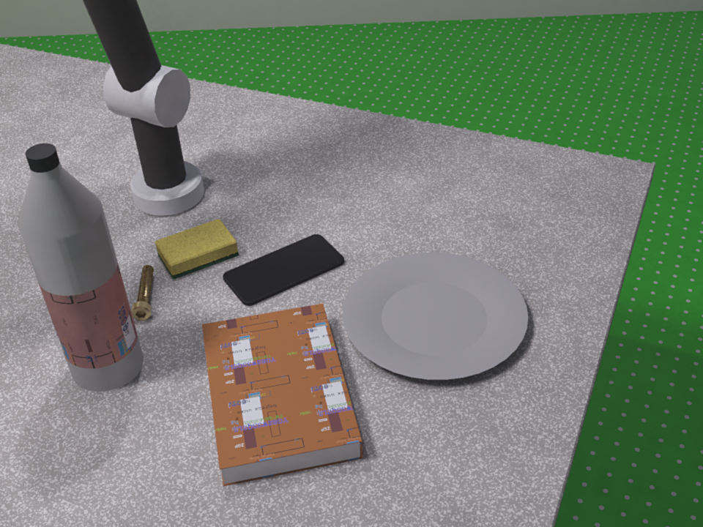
[request] What is the distance between the camera and the bottle at (78, 274), in cm? Roughly is fine. Spell it out.
[reply] ninety-three centimetres
[request] Estimate depth: the plate at (435, 315). Give it in cm. Roughly is fine. Spell it out.
[reply] one hundred twelve centimetres
[request] What is the distance between the camera and the sponge at (196, 248), in cm? Roughly is fine. Spell it out.
[reply] one hundred twenty-one centimetres
[request] how far is it the spot at (258, 253) to the phone at (283, 269)
Give it in cm. Roughly is fine. Spell it out.
[reply] six centimetres
